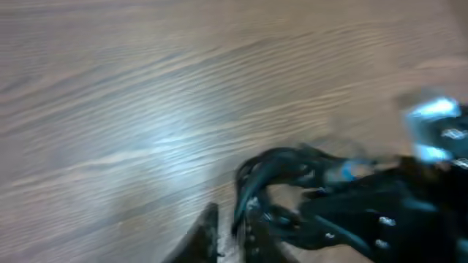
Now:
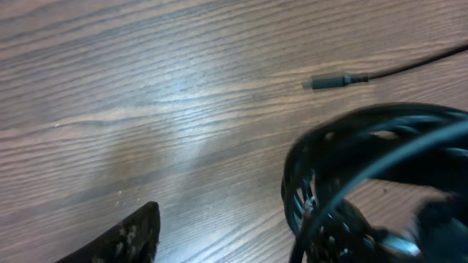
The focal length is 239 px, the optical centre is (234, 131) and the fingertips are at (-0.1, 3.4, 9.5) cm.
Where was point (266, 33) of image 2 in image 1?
[235, 85]
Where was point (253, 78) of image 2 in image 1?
[227, 120]
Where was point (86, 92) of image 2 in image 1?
[93, 141]
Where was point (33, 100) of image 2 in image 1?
[51, 151]
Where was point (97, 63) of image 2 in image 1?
[102, 118]
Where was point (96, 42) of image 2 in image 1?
[101, 102]
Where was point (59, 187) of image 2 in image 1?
[68, 222]
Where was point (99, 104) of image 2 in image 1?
[102, 150]
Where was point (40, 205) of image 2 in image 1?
[53, 239]
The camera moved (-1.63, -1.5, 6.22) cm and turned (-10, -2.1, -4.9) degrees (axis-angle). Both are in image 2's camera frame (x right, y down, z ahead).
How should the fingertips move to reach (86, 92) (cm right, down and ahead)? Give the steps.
Same point in image 1: (93, 141)
Lens distortion: small
Corrected for the turn = (93, 141) rotated by (10, 2.1, 4.9) degrees = (104, 88)
Shift in x = 104 - 86 = 18 px
Pixels from centre = 104 - 234 = -130 px
Depth = (focal length * move right - pixels from centre * move ahead) / shift = (239 * (-1.63) - (-130) * 6.22) / 18 = (-389.57 - (-808.6)) / 18 = 419.03 / 18 = 23.3 cm
Right of the camera ≈ -14.6 cm
Down from the camera ≈ -3.9 cm
From the fingertips = (right, down, depth) - fingertips = (-14.6, -3.9, 23.3) - (-0.1, 3.4, 9.5) = (-14.5, -7.3, 13.8) cm
If I closed now, would that point be between the fingertips? no
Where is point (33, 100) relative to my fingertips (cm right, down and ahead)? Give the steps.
Same point in image 1: (51, 151)
Lens distortion: small
Corrected for the turn = (51, 151) rotated by (10, 2.1, 4.9) degrees = (64, 94)
Shift in x = 64 - 33 = 31 px
Pixels from centre = 64 - 234 = -170 px
Depth = (focal length * move right - pixels from centre * move ahead) / shift = (239 * (-1.63) - (-170) * 6.22) / 31 = (-389.57 - (-1057.4)) / 31 = 667.83 / 31 = 21.5 cm
Right of the camera ≈ -18.4 cm
Down from the camera ≈ -2.9 cm
From the fingertips = (right, down, depth) - fingertips = (-18.4, -2.9, 21.5) - (-0.1, 3.4, 9.5) = (-18.3, -6.3, 12.0) cm
If I closed now, would that point be between the fingertips? no
